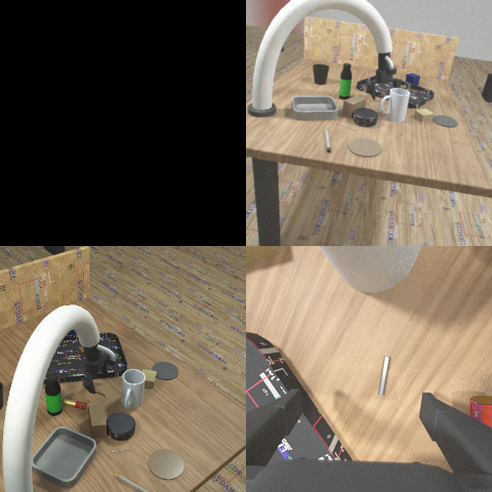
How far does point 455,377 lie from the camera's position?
0.14 meters

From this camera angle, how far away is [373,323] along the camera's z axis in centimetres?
14.1

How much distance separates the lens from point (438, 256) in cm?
12.9

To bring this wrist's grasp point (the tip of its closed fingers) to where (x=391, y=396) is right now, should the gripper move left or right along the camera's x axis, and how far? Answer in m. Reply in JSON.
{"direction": "right", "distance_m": 0.026}

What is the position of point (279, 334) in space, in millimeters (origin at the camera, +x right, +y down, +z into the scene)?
(-83, -32, 150)

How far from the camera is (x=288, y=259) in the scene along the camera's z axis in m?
0.14

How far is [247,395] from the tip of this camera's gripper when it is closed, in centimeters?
12.3

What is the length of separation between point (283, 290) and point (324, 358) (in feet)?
0.23

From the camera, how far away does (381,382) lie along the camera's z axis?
5.72 inches

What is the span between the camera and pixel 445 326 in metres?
0.14

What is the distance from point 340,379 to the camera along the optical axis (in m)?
0.15

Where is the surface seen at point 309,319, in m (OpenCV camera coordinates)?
(-0.052, -0.044, 0.145)

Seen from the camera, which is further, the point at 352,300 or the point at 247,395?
the point at 247,395

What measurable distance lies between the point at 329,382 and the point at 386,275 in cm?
9.8

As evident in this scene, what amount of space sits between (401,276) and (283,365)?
12.2cm

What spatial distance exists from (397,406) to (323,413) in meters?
0.07

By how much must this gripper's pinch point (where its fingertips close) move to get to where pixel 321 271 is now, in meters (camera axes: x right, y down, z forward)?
(-0.033, -0.106, 0.015)

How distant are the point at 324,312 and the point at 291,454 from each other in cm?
14.6

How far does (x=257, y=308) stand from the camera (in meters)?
0.15

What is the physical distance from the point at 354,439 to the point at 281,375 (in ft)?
0.30

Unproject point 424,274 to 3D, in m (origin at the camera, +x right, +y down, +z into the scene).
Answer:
(0.043, -0.072, 0.131)

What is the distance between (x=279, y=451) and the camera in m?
0.17

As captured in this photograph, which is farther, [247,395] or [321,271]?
[247,395]
